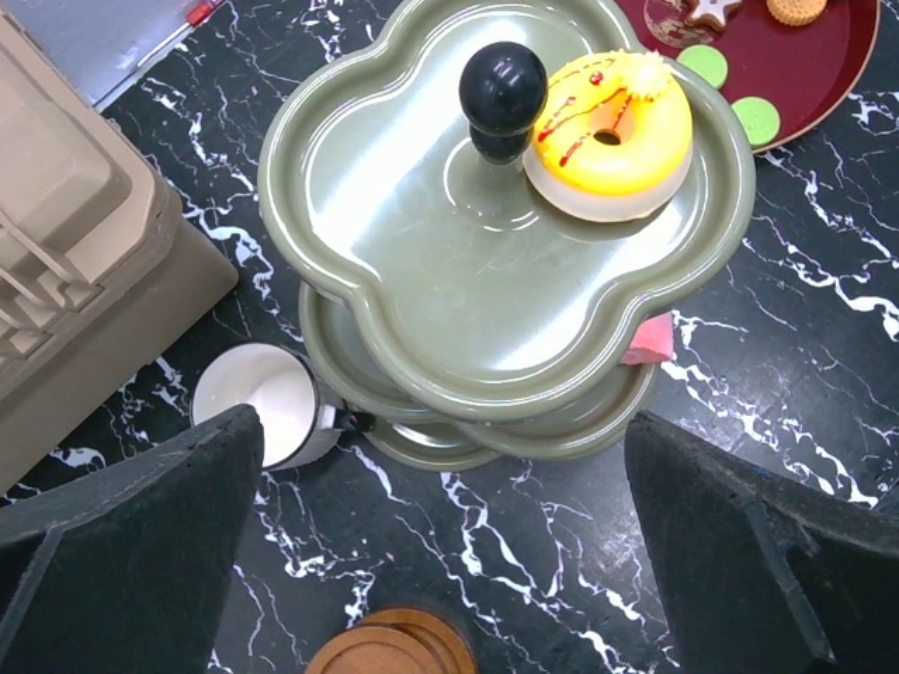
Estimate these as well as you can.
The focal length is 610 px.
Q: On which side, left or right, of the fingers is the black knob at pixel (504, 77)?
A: Pretty sure it's right.
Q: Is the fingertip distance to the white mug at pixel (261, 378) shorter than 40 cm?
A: Yes
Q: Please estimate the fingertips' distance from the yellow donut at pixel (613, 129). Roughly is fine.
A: 6 in from the fingertips.
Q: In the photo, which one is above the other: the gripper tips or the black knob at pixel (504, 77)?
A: In the photo, the black knob at pixel (504, 77) is above the gripper tips.
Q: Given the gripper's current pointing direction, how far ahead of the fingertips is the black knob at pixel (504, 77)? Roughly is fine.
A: Close to 4 in.
